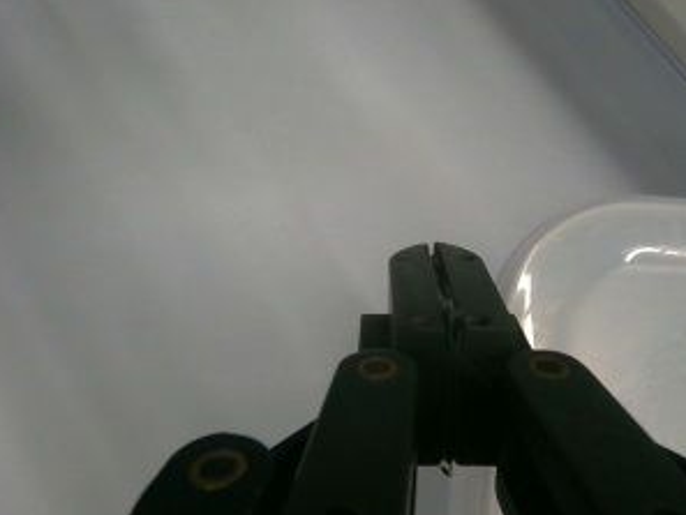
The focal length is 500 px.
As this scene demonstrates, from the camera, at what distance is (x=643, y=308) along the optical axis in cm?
14.9

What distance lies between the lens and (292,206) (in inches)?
6.67

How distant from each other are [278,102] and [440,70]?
58 millimetres

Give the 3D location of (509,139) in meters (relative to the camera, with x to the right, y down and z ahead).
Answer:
(0.058, -0.041, 0.168)

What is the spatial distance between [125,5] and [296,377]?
0.150 metres

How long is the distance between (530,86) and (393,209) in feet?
0.219

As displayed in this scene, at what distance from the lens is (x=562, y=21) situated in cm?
17.7

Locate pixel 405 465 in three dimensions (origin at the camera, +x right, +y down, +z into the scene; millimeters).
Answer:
(7, 22, 53)

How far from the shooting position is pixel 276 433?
15.3 centimetres

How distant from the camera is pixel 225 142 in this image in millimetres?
177

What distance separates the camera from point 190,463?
57mm

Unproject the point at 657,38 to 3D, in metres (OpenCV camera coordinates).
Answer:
(0.112, -0.078, 0.168)

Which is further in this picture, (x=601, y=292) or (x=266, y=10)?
(x=266, y=10)

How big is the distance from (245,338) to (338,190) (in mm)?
56

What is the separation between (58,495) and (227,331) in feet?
0.219

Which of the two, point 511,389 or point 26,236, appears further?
point 26,236

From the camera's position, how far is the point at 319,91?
0.179 metres

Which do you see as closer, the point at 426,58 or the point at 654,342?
the point at 654,342

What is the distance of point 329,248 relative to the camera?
165mm

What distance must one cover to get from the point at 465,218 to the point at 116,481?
0.134m

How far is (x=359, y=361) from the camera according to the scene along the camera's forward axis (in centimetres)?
7.3

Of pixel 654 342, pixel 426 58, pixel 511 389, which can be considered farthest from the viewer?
pixel 426 58

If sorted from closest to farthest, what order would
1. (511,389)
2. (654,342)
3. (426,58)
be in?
1. (511,389)
2. (654,342)
3. (426,58)
